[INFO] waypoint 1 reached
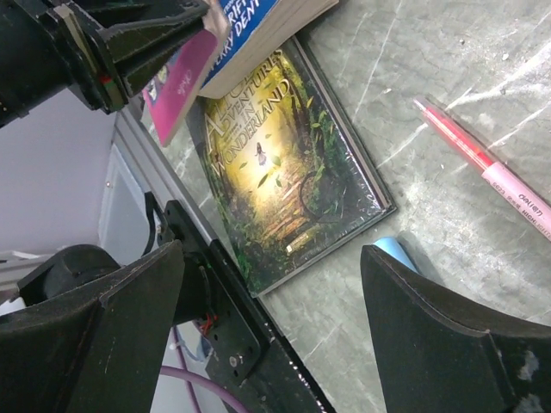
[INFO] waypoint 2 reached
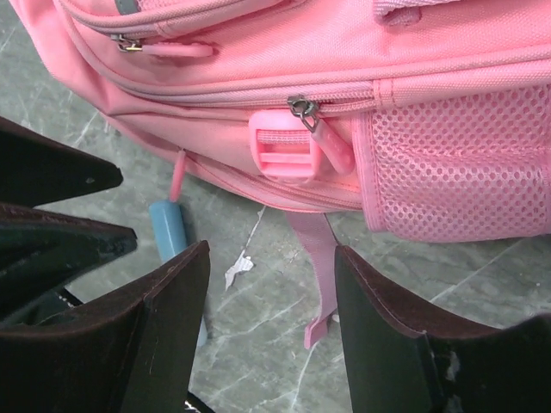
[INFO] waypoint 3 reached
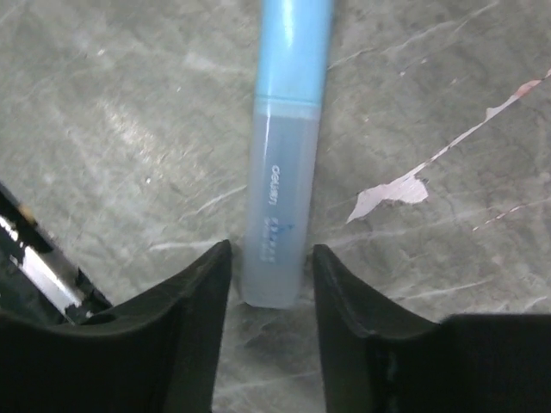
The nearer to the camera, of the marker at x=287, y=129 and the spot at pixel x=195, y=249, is the marker at x=287, y=129.
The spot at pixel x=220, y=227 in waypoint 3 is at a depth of 6.0 in.
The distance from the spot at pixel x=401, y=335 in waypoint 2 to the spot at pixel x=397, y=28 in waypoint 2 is 4.5 in.
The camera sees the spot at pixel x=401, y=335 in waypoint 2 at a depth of 2.4 in.
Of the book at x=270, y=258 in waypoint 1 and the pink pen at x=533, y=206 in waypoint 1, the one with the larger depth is the book.
